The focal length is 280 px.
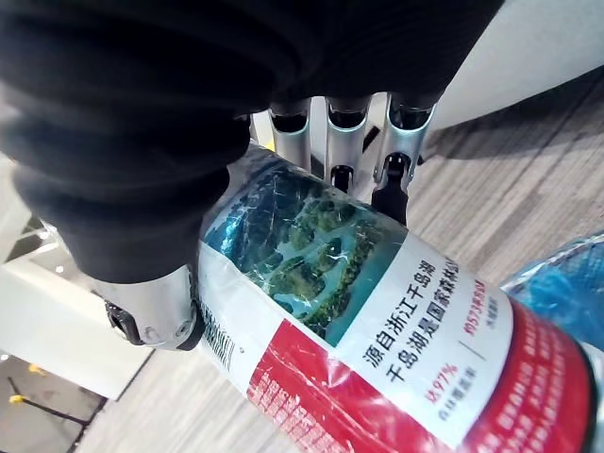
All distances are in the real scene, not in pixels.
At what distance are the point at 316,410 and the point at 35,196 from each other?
75 millimetres

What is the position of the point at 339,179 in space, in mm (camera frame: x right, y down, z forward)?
(27, -33, 165)

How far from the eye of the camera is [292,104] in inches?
4.82

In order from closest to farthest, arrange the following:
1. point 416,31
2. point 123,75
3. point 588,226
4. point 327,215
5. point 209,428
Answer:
1. point 123,75
2. point 416,31
3. point 327,215
4. point 588,226
5. point 209,428

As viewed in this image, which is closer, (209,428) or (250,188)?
(250,188)

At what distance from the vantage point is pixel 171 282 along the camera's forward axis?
0.232ft

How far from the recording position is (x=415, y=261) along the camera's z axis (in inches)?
3.18

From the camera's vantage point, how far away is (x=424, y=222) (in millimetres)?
814

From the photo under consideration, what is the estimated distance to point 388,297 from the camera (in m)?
0.073

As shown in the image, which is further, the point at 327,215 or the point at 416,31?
the point at 327,215

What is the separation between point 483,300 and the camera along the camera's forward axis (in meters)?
0.077

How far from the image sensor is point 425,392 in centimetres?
6.3

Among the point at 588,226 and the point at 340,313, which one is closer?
the point at 340,313

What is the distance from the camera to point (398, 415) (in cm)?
6.2

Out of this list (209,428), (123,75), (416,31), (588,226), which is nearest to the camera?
(123,75)

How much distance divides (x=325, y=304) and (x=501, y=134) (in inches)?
35.75

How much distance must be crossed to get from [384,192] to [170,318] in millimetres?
103

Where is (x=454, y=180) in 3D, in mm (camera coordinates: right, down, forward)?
(457, -159, 810)

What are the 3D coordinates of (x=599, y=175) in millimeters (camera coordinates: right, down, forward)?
(510, -102, 463)

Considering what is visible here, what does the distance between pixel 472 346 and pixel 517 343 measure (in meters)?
0.012

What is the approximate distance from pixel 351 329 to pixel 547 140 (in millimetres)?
785

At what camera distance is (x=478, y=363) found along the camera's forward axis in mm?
65
